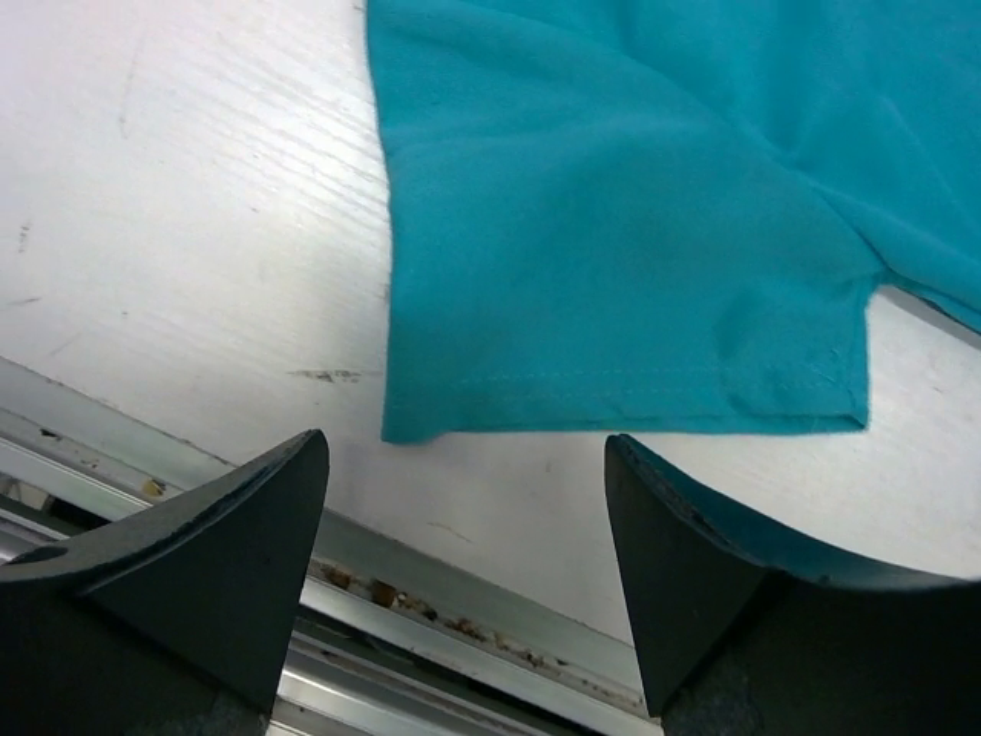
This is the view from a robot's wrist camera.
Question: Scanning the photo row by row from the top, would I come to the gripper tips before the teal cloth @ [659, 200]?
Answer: No.

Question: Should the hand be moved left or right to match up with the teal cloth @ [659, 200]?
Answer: From the hand's current position, the teal cloth is to the right.

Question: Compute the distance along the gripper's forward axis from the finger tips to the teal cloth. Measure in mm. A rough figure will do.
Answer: The remaining forward travel before the fingers are even with the teal cloth is 70 mm.

